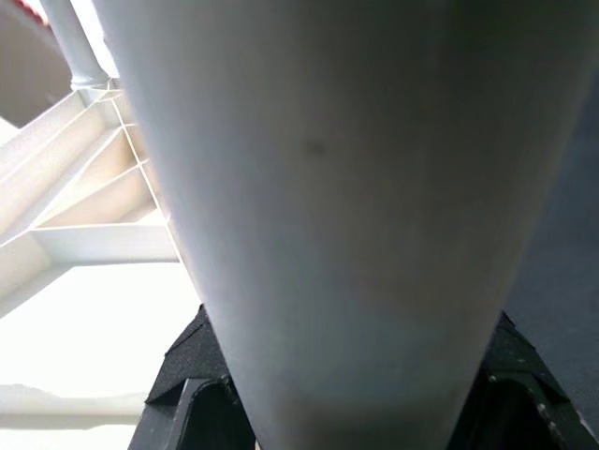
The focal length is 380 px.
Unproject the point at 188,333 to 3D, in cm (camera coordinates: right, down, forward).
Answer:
(-2.2, 2.1, 7.3)

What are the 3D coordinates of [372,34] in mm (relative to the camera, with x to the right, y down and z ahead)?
(9, -25, 49)

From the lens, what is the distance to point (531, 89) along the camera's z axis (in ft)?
0.177

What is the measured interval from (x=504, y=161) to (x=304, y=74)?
1.34 inches

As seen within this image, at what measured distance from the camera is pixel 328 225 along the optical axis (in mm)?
61

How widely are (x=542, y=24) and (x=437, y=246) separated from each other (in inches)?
1.33

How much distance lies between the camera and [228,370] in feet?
0.222

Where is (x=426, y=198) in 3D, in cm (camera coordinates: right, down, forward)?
(1.9, -0.4, 5.9)

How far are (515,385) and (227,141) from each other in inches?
2.37

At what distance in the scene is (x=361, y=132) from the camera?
0.178 feet

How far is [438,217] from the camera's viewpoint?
0.199 feet

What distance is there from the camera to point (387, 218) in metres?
0.060

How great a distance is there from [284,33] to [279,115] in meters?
0.011

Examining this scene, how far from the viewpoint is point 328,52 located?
0.050 metres

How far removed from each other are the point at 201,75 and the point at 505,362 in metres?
0.066

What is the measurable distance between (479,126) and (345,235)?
26 millimetres

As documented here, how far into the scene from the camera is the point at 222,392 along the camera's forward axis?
6.3cm

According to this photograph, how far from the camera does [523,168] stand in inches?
2.45
